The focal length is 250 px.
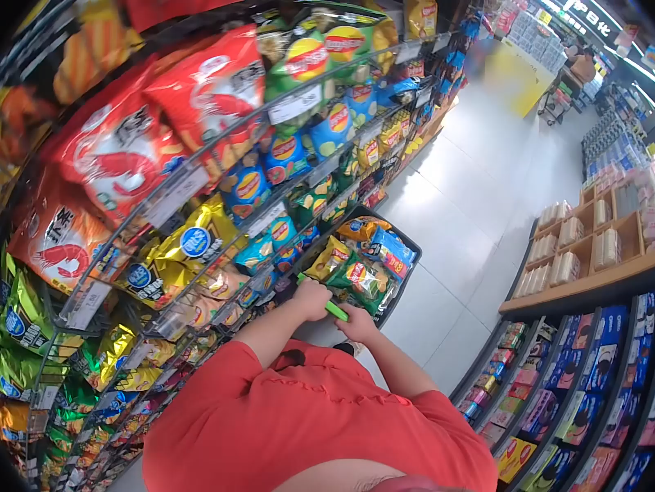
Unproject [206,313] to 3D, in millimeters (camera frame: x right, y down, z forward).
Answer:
(-340, 189, 631)

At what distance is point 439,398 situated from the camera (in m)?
0.377

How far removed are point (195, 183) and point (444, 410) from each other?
526 millimetres

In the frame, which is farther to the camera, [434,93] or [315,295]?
[434,93]

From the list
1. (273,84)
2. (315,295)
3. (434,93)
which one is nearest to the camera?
(273,84)

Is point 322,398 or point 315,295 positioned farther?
point 315,295

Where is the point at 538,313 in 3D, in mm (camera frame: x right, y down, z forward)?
(1305, 410, 1111)

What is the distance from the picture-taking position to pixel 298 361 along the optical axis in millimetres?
444

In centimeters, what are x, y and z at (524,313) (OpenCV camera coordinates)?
(128.4, 43.2, 122.4)

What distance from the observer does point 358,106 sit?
2.113ft

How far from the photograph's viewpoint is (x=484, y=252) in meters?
1.647

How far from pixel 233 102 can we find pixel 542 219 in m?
2.379

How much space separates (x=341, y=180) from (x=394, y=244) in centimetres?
31.9

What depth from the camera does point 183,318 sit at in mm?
529

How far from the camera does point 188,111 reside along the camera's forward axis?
209mm

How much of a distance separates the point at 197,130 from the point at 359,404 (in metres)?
0.395

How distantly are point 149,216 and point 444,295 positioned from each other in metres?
1.632

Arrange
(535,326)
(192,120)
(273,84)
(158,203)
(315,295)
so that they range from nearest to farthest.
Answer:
(192,120) < (158,203) < (273,84) < (315,295) < (535,326)

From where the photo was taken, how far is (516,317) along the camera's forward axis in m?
1.282

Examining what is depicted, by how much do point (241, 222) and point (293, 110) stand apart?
13.31 inches

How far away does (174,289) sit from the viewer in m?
0.472

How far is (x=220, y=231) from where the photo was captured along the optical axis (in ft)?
1.458
